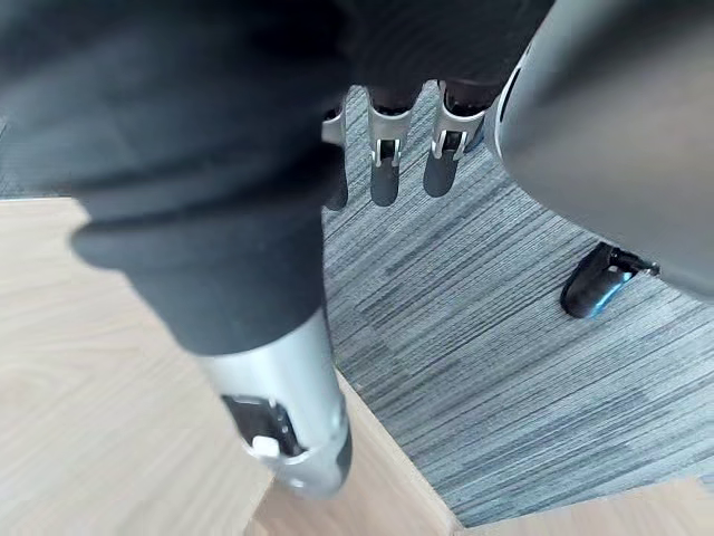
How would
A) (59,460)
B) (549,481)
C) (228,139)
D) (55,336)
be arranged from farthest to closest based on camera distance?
(549,481)
(55,336)
(59,460)
(228,139)

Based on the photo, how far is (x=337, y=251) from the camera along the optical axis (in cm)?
63.1

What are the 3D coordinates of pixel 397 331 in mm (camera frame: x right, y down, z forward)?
(100, 96, 645)

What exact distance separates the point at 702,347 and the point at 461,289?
15.25 inches

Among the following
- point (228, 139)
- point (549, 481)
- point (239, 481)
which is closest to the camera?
point (228, 139)

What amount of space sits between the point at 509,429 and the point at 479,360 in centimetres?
15.2

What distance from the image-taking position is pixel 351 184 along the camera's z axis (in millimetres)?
594

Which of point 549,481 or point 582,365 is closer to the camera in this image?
point 582,365

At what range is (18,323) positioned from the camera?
29.4cm

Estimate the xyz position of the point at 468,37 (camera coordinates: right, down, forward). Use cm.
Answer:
(2.2, -4.3, 6.0)

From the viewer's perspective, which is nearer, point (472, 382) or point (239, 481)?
point (239, 481)

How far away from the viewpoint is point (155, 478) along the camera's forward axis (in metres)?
0.31

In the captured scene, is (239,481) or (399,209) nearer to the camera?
(239,481)

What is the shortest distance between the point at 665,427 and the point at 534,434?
21.1cm

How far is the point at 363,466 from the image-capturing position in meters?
0.66

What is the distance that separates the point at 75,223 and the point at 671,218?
1.683ft

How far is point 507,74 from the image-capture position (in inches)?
2.90

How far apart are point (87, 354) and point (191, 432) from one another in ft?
0.42

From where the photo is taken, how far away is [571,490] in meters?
0.65

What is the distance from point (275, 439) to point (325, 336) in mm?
21

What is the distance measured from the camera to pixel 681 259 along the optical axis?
117 millimetres

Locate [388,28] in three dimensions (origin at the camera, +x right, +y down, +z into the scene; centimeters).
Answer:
(0.7, -4.1, 5.5)

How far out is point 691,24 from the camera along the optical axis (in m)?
0.07
